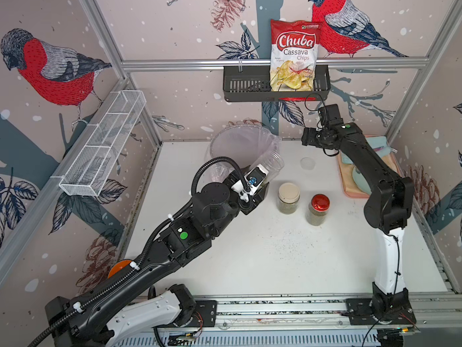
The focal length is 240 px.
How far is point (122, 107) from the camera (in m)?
0.930
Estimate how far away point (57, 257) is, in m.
0.669
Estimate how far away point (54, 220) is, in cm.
66.9
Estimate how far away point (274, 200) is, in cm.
102.2
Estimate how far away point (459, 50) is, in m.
0.907
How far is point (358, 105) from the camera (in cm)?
114.4
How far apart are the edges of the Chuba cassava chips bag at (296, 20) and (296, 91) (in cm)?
24.8
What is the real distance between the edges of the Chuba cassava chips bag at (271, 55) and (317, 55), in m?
0.169
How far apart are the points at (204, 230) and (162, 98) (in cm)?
82.0
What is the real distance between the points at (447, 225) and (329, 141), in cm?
59.7
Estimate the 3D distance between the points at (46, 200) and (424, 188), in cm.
129.4
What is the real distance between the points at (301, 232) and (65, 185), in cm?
76.1
